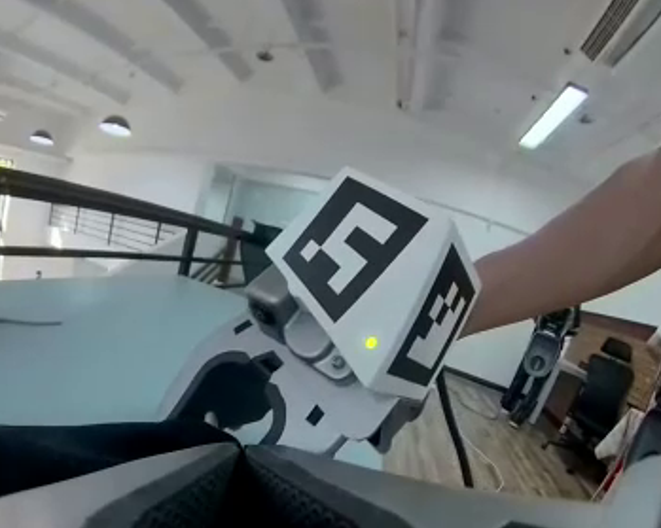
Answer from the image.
Q1. Which has the larger depth value, point [336, 373] or point [427, 93]?
[1] point [336, 373]
[2] point [427, 93]
A1. 2

Q2. For this image, determine the depth of point [205, 137].
[1] 7.8 ft
[2] 30.0 ft
[3] 3.9 ft
[4] 15.3 ft
A2. 4

Q3. How far off is point [447, 76] from whoever took this picture?
[1] 7.9 ft
[2] 11.3 ft
A3. 2

Q4. Tell me the distance between the camera and point [112, 86].
[1] 31.2 ft
[2] 13.8 ft
[3] 9.2 ft
[4] 20.8 ft
A4. 2

Q5. How far back from the lens is point [273, 137]?
[1] 3.4 ft
[2] 1.7 ft
[3] 7.2 ft
[4] 14.9 ft
A5. 4

Q6. In this picture, how far from the camera is point [91, 256]?
[1] 2.7 ft
[2] 5.1 ft
A6. 1

